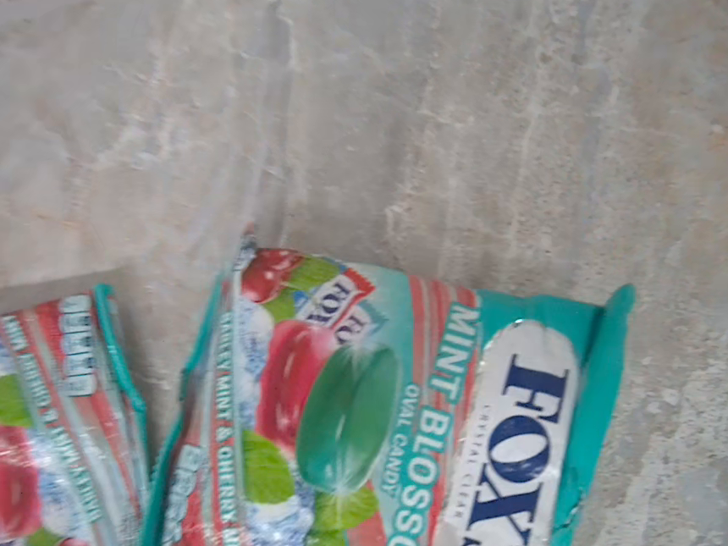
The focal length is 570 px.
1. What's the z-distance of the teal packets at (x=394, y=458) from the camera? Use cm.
The estimated depth of the teal packets at (x=394, y=458) from the camera is 19.5 cm.
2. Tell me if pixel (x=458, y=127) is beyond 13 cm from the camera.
Yes
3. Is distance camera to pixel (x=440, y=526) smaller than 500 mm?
Yes
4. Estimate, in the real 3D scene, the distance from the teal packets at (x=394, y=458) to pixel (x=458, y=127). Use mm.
Between the teal packets at (x=394, y=458) and pixel (x=458, y=127), the distance is 146 mm.
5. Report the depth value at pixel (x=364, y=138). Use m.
Relative to the camera, pixel (x=364, y=138) sits at a depth of 0.276 m.
